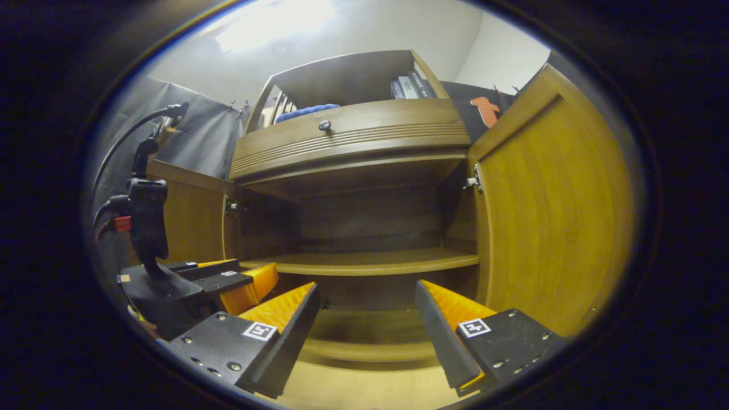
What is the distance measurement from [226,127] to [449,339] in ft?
4.16

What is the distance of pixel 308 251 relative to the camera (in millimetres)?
717

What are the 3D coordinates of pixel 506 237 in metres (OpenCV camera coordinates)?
(0.209, 0.047, 0.209)

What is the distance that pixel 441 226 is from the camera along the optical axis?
0.64 meters

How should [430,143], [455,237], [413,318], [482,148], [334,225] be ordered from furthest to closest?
[334,225] > [413,318] > [455,237] > [430,143] > [482,148]

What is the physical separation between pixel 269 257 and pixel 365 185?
406 mm

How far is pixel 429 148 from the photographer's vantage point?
0.32 m

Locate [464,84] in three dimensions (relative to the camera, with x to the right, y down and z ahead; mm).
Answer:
(650, -930, 789)

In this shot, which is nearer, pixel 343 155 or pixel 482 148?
pixel 482 148

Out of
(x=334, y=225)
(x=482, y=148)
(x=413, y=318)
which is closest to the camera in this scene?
(x=482, y=148)

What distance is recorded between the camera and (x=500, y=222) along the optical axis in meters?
0.23

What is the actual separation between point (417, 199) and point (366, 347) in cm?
60.7

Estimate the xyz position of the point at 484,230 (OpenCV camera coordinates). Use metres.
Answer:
(0.211, 0.041, 0.272)

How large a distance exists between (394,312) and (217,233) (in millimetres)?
678

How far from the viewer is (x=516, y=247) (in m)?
0.18

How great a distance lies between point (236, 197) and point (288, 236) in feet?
1.00

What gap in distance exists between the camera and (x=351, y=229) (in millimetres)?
706

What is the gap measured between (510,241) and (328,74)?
895mm

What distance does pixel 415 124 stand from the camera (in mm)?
320

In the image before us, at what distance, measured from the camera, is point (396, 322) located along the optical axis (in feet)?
1.73

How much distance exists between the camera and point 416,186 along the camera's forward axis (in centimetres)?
67.9

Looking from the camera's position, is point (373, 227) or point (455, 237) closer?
point (455, 237)
